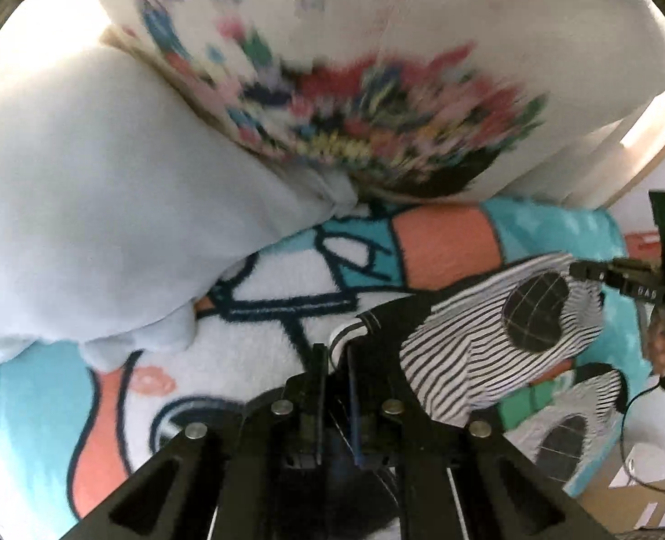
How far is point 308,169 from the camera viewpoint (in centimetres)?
16.5

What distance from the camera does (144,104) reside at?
83 mm

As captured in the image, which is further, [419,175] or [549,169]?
[549,169]

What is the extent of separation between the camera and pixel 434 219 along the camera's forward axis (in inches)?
10.15

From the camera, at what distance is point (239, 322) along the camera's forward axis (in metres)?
0.18

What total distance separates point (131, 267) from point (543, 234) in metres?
0.43

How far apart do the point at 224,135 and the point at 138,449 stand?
0.21 metres

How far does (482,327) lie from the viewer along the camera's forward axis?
0.578 feet

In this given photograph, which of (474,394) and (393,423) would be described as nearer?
(393,423)

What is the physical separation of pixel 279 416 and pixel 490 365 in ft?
0.55

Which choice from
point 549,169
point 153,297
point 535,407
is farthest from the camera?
point 549,169

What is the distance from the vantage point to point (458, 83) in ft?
0.27

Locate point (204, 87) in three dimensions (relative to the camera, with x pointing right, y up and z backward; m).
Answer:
(-0.056, 0.080, -0.094)

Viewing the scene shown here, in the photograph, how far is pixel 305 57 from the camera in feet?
0.25

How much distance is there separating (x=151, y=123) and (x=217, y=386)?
0.515 feet

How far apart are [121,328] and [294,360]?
0.12 meters

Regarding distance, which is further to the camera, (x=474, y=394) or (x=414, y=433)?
(x=474, y=394)

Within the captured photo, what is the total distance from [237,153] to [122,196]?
67mm

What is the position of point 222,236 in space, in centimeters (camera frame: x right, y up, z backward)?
(-6.3, 1.9, -15.0)

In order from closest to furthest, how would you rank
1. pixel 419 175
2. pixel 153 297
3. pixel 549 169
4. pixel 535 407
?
pixel 153 297, pixel 419 175, pixel 535 407, pixel 549 169

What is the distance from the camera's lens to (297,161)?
5.95 inches

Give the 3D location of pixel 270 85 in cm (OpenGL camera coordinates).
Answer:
(-2.4, 7.2, -9.0)

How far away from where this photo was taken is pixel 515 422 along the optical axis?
172mm
